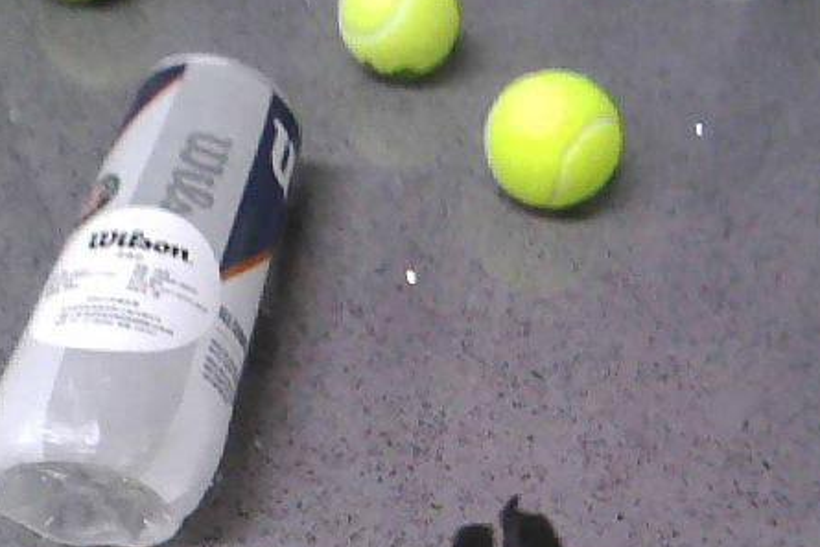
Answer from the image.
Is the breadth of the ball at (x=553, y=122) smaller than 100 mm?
Yes
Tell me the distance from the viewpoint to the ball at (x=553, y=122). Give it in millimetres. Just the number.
419
